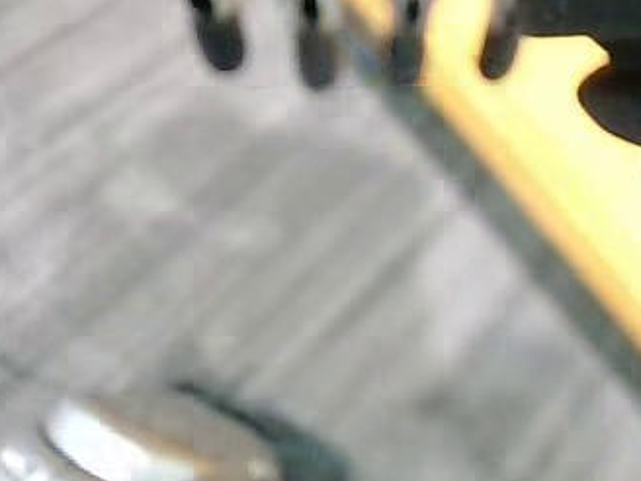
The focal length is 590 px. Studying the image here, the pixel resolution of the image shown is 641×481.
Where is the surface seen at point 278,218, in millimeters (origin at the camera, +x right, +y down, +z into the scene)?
(-39, -23, 587)

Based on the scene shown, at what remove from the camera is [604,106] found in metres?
0.072

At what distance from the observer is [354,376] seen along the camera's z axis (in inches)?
22.88

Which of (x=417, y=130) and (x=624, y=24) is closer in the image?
(x=624, y=24)

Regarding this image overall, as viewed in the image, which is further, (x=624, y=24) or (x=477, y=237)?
(x=477, y=237)

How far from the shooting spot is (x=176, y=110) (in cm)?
57.8

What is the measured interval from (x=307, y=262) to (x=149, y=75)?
9.52 inches

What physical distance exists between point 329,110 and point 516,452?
15.59 inches

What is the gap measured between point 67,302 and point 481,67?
48.9 centimetres

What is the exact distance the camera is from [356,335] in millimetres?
587

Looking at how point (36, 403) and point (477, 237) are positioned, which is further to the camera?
point (477, 237)

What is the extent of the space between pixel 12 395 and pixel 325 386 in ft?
0.889

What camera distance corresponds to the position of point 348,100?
2.028 feet

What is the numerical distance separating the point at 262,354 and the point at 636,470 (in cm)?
41.3

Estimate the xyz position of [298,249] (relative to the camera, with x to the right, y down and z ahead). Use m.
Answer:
(-0.020, 0.008, 0.587)

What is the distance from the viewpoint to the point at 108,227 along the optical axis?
1.814 ft

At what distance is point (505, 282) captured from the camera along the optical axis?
629mm

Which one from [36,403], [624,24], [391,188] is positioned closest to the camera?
[624,24]

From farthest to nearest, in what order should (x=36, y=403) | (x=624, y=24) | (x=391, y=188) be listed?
1. (x=391, y=188)
2. (x=36, y=403)
3. (x=624, y=24)

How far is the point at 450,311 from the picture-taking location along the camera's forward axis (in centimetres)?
61.2

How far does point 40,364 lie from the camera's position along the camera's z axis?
20.77 inches

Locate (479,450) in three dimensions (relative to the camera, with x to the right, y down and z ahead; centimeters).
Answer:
(16.0, 20.6, 59.8)

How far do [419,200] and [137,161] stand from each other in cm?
28.6
